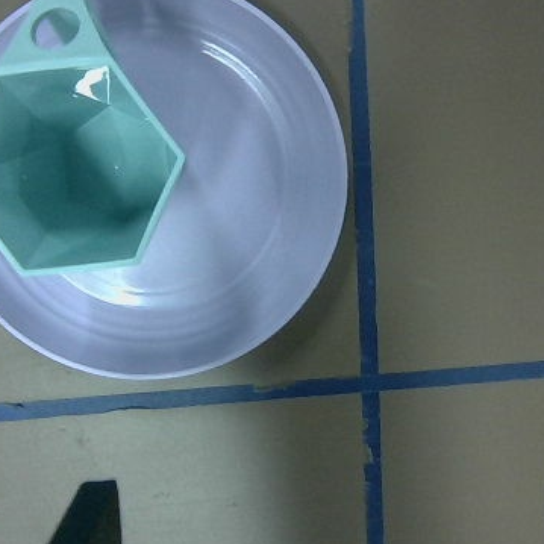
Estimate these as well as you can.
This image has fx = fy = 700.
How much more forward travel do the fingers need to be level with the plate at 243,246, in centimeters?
Around 21.4 centimeters forward.

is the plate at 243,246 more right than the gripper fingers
no

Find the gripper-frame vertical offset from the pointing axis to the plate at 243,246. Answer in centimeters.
Shift 3.1 centimeters up.

